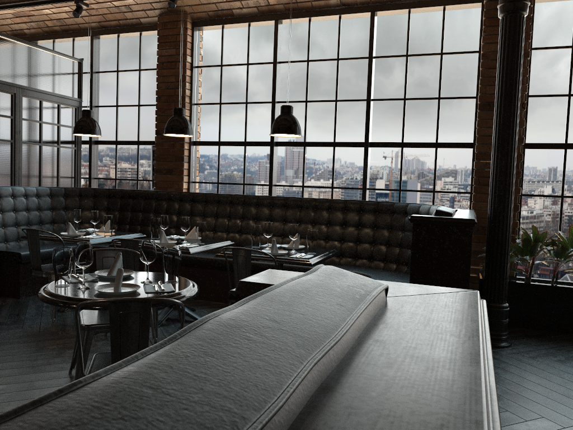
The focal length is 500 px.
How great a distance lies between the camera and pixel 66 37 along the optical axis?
7.48m

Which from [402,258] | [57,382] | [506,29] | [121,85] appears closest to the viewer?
[57,382]

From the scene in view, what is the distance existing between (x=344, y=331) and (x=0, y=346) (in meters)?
4.13

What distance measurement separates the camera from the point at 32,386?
3.18 meters

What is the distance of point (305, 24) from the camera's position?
20.5 ft

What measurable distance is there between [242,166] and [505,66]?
3.49 m

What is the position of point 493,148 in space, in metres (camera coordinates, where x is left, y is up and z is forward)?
(-1.83, 0.58, 4.37)

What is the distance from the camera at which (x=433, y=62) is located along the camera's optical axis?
5.73 m

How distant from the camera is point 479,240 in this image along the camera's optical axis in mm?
5451

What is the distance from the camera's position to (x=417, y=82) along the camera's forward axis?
5803 mm

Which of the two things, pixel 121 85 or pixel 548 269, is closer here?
pixel 548 269

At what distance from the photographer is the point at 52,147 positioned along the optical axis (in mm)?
6928

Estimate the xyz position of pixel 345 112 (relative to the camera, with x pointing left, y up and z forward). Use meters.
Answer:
(-0.73, 1.27, 6.12)

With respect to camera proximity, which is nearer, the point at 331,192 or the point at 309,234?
the point at 309,234

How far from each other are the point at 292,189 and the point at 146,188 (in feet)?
7.36

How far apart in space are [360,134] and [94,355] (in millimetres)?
4382

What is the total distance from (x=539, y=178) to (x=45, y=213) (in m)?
5.86

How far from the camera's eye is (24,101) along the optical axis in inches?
254

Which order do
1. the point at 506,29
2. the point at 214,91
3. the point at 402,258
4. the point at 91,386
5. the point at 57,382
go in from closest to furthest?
the point at 91,386
the point at 57,382
the point at 506,29
the point at 402,258
the point at 214,91

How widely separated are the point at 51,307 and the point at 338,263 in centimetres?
292

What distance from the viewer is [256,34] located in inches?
255

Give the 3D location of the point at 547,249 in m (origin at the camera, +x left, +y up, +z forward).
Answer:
(-2.62, -0.34, 4.97)

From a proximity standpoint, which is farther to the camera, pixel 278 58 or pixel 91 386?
pixel 278 58
